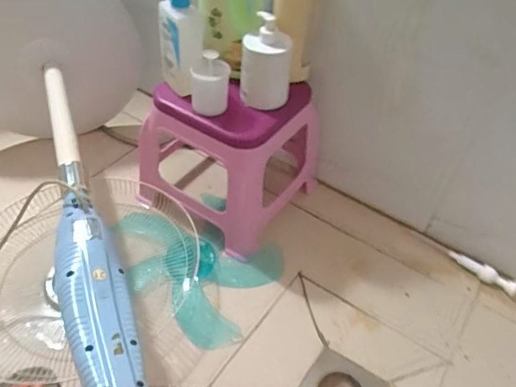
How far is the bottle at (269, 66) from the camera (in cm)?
77.8
